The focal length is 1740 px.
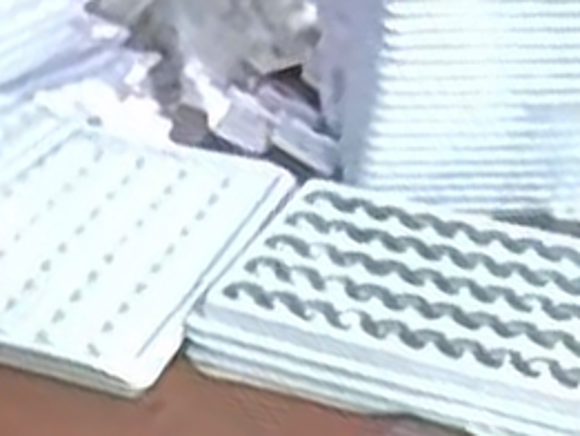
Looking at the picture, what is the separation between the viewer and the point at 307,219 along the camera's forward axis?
54.7 cm

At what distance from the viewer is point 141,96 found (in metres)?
0.65

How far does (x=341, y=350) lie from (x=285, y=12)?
0.753 feet

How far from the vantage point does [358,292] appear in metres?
0.52

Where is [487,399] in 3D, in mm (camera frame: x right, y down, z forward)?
(55, 51, 481)

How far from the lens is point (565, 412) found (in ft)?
1.55

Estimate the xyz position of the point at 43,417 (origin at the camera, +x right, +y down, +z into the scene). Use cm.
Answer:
(-7.0, 5.6, 49.6)

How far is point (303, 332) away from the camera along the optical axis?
50.2cm

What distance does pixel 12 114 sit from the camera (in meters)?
0.61

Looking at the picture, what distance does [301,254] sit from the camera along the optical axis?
0.53 meters

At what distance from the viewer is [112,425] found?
49.1cm

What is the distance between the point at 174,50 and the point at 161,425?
220 mm

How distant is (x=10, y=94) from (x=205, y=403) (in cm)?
16.5

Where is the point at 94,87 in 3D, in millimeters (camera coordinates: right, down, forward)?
(-71, -47, 643)

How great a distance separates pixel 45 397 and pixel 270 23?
0.788 ft

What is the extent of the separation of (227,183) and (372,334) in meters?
0.11

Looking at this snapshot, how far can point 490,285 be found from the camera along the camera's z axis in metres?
0.52

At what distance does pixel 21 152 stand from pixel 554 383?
216mm
